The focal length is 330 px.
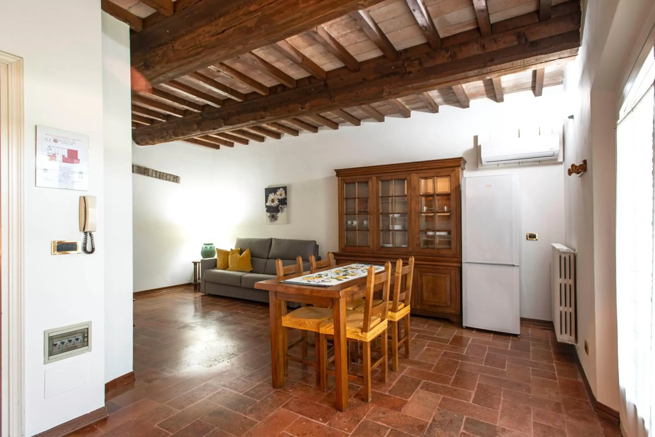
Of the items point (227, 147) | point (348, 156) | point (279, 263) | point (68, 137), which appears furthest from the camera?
point (227, 147)

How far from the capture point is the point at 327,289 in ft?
7.34

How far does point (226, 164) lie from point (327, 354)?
5126 mm

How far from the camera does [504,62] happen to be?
281 cm

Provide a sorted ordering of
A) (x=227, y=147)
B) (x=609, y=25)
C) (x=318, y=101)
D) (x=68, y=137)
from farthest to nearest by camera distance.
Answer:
(x=227, y=147)
(x=318, y=101)
(x=68, y=137)
(x=609, y=25)

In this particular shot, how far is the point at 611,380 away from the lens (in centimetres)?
211

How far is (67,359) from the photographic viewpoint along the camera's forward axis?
2014mm

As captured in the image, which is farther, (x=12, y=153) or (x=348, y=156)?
(x=348, y=156)

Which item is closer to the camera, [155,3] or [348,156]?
[155,3]

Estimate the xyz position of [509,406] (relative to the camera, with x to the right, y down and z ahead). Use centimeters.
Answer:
(126, 130, 226)

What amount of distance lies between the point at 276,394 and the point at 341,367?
600 mm

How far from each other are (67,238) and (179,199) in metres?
4.66

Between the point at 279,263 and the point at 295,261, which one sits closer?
the point at 279,263

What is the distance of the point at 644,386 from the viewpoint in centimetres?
151

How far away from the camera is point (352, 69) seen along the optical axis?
341 centimetres

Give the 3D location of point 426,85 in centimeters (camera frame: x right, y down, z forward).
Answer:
(99, -134, 328)

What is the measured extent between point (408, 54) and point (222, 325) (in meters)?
3.76

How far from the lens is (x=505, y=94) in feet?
13.5

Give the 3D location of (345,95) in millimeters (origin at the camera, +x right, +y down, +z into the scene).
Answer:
(197, -1358, 3604)

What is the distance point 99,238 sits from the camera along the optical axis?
7.18ft

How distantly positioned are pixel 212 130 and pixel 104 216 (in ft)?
8.97

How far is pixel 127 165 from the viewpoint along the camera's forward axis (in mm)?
2668

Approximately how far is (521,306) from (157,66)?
4766 millimetres
